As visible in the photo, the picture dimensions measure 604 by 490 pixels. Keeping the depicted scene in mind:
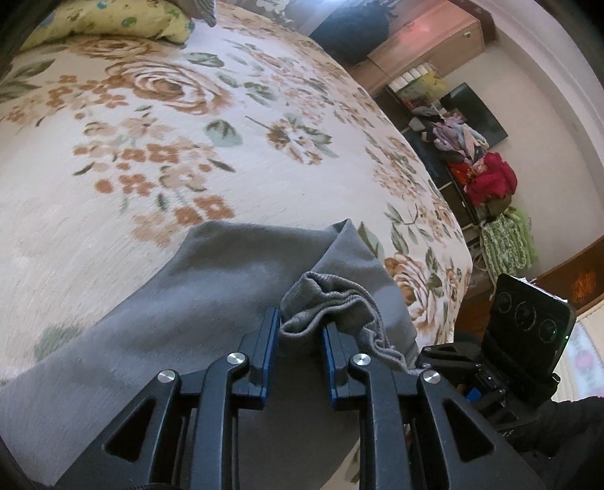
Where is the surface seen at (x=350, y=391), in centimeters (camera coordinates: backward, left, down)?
(-6.8, -1.7, 4.6)

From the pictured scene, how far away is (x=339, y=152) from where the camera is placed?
372mm

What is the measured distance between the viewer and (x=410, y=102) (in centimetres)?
157.3

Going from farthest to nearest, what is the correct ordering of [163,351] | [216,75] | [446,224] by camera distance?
1. [446,224]
2. [216,75]
3. [163,351]

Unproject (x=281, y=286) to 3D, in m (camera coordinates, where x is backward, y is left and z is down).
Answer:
(-0.154, 0.012, 0.021)

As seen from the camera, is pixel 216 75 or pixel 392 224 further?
pixel 392 224

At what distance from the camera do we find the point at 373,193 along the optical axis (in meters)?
0.380

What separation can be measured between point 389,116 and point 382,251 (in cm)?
203.3

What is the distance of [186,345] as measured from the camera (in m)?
0.101

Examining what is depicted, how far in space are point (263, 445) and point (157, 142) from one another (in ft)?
0.802

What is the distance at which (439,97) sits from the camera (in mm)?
1584

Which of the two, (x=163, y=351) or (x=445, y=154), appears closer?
(x=163, y=351)

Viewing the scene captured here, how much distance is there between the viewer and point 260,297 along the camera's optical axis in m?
0.141

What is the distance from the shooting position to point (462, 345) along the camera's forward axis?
0.166 m

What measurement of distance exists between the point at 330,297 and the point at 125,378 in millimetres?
112

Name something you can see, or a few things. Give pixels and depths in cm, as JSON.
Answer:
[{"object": "floral bedspread", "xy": [159, 158], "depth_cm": 15.6}]

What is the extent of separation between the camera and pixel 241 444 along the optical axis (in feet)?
0.312

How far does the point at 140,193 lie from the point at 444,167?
2.037 metres
